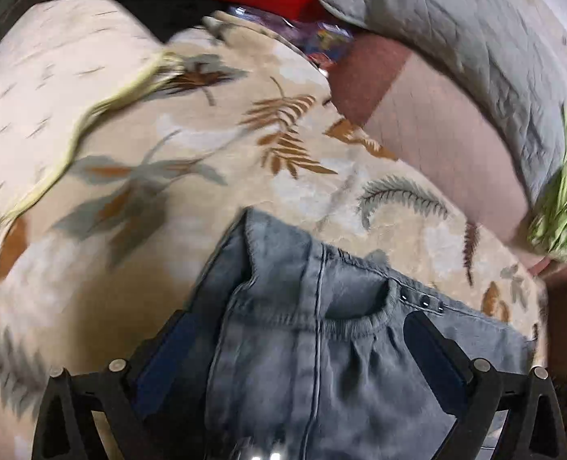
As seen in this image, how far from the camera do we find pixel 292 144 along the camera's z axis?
0.274 m

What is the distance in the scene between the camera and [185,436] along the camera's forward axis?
106 millimetres

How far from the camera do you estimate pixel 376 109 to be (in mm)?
355

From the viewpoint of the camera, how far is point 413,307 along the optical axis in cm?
21.5

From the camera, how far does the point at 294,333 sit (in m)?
0.162

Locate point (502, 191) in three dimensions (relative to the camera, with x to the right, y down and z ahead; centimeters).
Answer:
(43.8, -8.5, 35.3)

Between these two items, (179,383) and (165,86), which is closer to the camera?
(179,383)

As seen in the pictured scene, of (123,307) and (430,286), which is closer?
(123,307)

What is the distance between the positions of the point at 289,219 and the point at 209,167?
0.083 meters

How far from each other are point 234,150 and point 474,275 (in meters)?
0.384

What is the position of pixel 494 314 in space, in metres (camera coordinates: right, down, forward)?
(0.358, 0.140, 0.290)

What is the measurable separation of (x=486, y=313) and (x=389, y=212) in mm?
246

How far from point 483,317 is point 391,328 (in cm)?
20.7

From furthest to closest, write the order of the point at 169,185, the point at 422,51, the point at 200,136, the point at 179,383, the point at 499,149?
1. the point at 499,149
2. the point at 422,51
3. the point at 200,136
4. the point at 169,185
5. the point at 179,383

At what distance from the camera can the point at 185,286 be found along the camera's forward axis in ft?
0.485

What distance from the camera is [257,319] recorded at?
0.157m

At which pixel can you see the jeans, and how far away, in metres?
[331, 368], 0.162 metres

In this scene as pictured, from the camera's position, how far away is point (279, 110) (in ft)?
0.885
